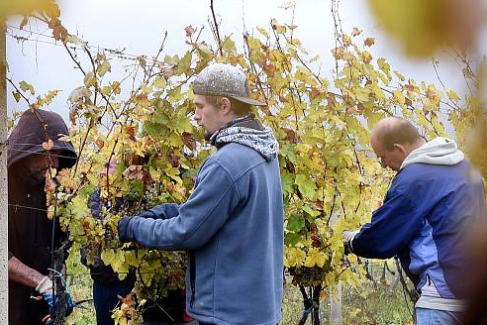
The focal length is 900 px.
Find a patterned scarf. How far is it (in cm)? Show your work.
Position in the image: (247, 136)
Edge pixels: (217, 130), (278, 145)
Span in the image = √((278 - 217)² + (145 - 130)²) = 63 px
Real span ≈ 21.1 cm
Depth = focal length · real span / span in the image = 900 · 21.1 / 63 = 301.4 cm
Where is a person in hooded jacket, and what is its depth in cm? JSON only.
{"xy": [228, 233], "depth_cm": 295.5}
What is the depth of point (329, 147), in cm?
372.1
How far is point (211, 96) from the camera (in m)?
3.08
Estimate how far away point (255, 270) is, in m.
2.98
